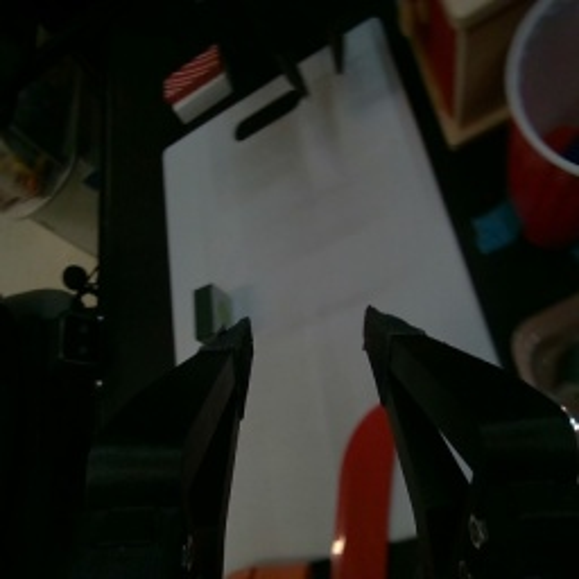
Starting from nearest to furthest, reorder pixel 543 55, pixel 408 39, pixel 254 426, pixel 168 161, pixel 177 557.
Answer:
pixel 177 557, pixel 543 55, pixel 254 426, pixel 408 39, pixel 168 161

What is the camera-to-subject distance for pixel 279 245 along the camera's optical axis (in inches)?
13.05

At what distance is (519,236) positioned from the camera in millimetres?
262

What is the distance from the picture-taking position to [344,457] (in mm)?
266

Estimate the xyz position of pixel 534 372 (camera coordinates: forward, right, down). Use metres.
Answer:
(0.232, 0.161, 0.041)

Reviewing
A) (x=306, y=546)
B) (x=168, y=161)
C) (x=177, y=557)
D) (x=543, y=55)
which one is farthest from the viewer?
(x=168, y=161)

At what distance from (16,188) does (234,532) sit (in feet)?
3.804

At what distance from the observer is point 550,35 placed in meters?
0.204

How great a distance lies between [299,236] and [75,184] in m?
1.071

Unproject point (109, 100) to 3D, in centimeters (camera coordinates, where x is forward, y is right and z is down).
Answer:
(49.6, -25.8, -20.1)

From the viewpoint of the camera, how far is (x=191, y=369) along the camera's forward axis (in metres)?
0.100

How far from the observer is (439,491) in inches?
4.03

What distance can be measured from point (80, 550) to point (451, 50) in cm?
29.0

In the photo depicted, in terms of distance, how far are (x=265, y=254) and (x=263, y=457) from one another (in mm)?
136

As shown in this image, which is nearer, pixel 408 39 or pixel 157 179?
pixel 408 39

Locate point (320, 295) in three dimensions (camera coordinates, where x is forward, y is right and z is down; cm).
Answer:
(30.5, 2.4, 0.3)

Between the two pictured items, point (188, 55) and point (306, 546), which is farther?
point (188, 55)

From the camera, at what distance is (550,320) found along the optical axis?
0.770ft

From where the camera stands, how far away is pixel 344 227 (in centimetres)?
31.2

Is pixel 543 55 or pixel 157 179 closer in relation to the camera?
pixel 543 55

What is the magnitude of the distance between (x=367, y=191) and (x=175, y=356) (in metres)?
0.216

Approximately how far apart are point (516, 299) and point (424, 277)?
0.064 meters

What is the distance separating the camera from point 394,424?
11.7cm
